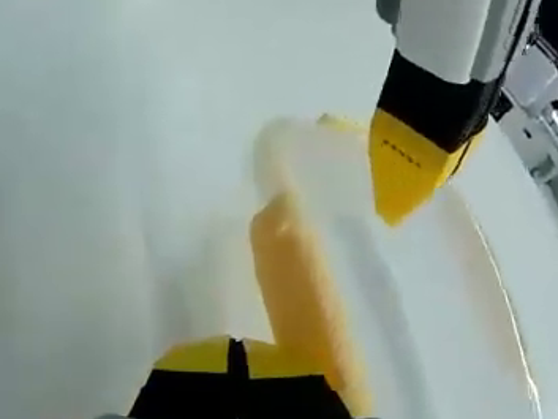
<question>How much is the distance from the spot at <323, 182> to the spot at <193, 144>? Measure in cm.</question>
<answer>approx 10.2 cm</answer>
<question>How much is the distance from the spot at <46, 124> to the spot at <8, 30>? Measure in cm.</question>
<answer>approx 13.2 cm</answer>
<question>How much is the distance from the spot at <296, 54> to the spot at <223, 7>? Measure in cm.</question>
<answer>approx 11.4 cm</answer>
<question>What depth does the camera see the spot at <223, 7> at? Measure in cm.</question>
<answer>Roughly 36.1 cm.</answer>
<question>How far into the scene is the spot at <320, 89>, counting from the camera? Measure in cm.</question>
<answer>It's about 34.0 cm away.</answer>
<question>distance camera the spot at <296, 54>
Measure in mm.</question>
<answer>Roughly 366 mm.</answer>
